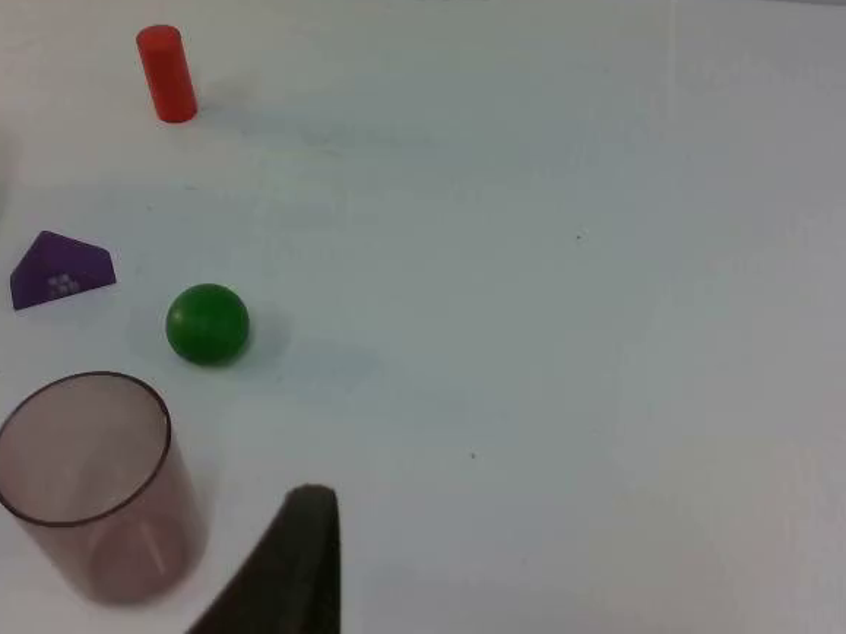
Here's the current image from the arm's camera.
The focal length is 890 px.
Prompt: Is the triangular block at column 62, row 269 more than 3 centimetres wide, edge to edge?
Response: yep

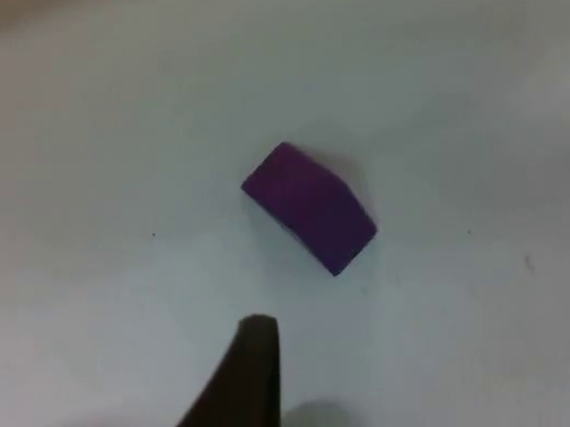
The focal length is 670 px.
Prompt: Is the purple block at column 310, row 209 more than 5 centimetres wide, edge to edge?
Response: nope

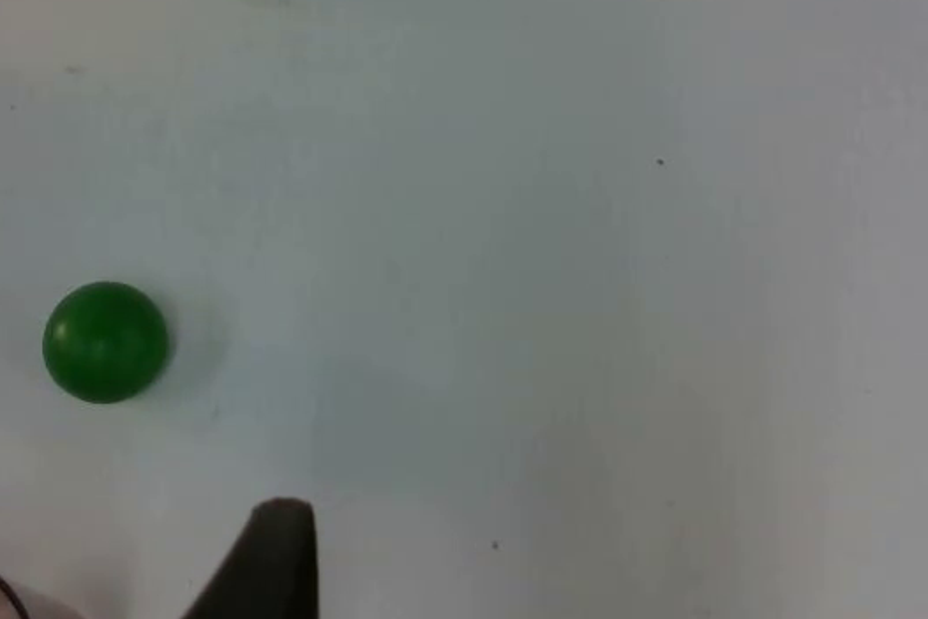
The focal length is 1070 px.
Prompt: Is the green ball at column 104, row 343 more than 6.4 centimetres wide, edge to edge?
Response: nope

